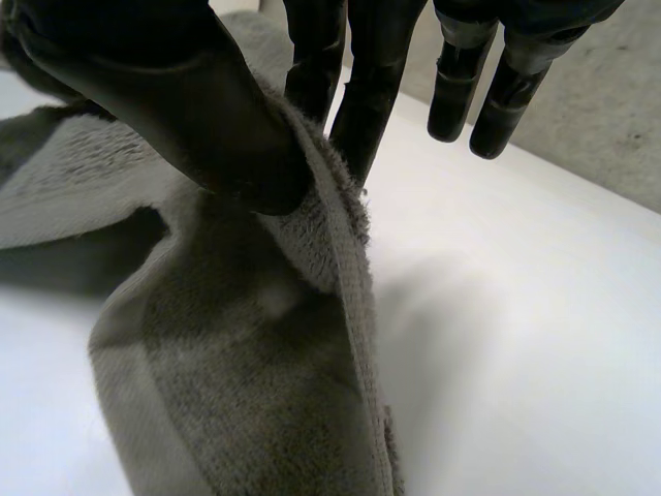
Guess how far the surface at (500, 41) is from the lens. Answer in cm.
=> 62.3cm.
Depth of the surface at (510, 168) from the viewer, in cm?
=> 54.8cm.
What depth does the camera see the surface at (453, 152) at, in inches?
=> 21.1in.
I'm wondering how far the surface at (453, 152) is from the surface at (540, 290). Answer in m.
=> 0.256m.
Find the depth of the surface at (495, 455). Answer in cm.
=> 21.9cm.
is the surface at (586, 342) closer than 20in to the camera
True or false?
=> True.
